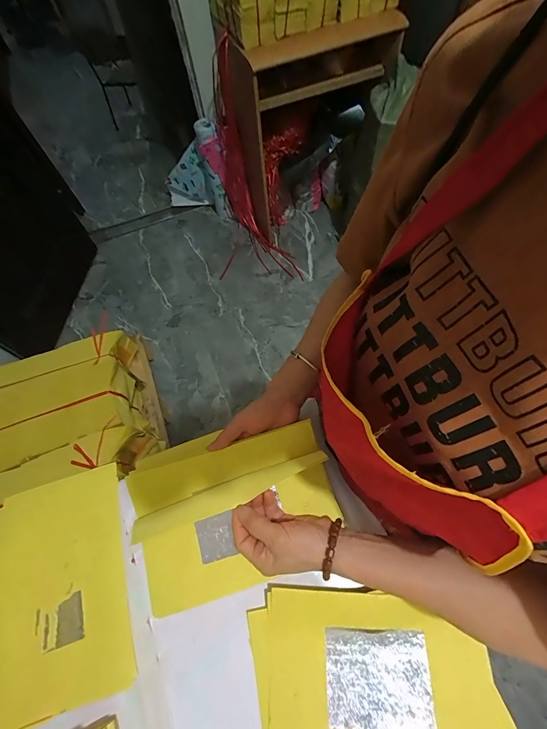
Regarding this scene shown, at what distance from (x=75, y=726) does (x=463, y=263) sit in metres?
0.565

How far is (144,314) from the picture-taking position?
66.18 inches

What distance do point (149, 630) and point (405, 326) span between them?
437 millimetres

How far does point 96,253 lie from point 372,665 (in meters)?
2.158

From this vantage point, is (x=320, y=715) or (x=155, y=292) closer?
(x=320, y=715)

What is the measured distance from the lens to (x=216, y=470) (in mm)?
384

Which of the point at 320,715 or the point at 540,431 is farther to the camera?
the point at 320,715

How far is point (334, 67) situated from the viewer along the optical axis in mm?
1297

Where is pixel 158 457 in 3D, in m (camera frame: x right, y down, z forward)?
(-0.152, 0.123, 0.428)

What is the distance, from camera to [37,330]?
1.760 meters

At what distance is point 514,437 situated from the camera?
0.537 ft

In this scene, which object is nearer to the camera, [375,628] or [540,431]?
[540,431]

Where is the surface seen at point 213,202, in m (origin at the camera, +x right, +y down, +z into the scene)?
(-0.371, -1.009, 2.001)

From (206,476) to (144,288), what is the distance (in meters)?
1.615

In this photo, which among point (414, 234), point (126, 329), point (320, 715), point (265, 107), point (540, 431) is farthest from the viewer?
point (126, 329)

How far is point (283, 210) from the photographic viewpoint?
6.186 feet

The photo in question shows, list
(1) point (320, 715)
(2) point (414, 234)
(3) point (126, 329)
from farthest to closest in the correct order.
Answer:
(3) point (126, 329)
(1) point (320, 715)
(2) point (414, 234)

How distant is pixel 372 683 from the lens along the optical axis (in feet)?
1.104

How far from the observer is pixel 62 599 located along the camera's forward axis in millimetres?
390

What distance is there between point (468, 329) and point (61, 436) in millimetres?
1092

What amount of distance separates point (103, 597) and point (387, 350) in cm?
44.7

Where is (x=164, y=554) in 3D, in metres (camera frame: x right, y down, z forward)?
(-0.124, 0.217, 0.368)

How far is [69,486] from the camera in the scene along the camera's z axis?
1.472ft
